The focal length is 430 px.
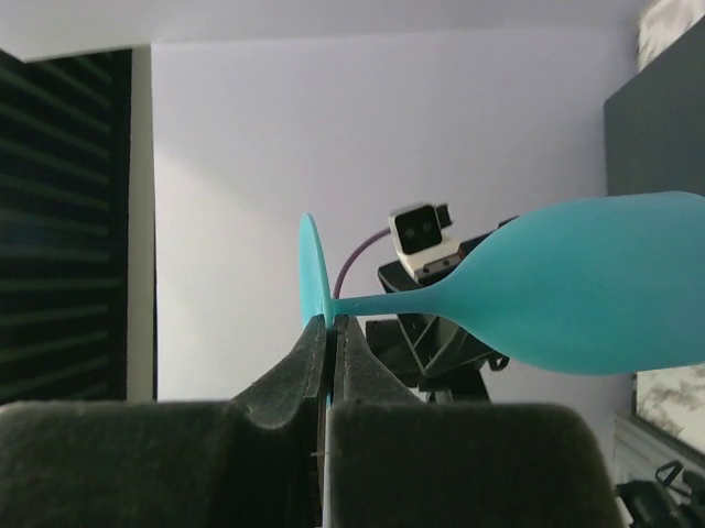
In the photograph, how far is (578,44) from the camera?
821 mm

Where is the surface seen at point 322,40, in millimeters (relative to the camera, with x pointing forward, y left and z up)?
(846, 66, 448)

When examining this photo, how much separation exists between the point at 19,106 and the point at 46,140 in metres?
0.192

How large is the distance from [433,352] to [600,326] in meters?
0.197

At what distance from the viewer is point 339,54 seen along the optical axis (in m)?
0.845

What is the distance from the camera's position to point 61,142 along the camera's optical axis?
239.8 cm

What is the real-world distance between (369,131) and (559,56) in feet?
1.285

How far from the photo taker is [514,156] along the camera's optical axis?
830mm

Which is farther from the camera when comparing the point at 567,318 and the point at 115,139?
the point at 115,139

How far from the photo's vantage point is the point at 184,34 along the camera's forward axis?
0.826 m

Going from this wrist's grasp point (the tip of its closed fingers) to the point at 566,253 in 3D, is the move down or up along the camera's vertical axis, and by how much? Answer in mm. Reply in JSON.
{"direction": "up", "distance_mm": 24}

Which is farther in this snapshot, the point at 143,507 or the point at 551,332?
the point at 551,332

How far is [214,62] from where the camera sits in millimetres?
858

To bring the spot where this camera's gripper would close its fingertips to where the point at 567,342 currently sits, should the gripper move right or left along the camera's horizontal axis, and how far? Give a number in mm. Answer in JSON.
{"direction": "right", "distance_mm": 76}

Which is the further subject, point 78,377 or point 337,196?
point 78,377

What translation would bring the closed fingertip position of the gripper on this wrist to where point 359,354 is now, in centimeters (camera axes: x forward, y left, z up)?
(-4.6, -0.7, -0.1)

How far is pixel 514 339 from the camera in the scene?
14.9 centimetres

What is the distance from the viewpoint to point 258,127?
86.0 centimetres

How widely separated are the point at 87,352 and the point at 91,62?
1.758m

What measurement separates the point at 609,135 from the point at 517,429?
0.909 metres

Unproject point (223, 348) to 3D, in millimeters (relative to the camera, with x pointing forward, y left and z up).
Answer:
(887, 273, -167)

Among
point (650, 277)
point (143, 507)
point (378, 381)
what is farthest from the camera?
point (650, 277)

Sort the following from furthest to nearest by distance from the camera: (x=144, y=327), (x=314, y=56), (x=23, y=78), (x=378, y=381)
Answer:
(x=144, y=327) > (x=23, y=78) > (x=314, y=56) > (x=378, y=381)

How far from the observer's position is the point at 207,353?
0.892 m

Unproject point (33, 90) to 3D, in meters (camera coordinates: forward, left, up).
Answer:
(2.267, 1.713, 0.939)

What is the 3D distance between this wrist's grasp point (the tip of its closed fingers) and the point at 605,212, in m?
0.102

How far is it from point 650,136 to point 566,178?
0.565ft
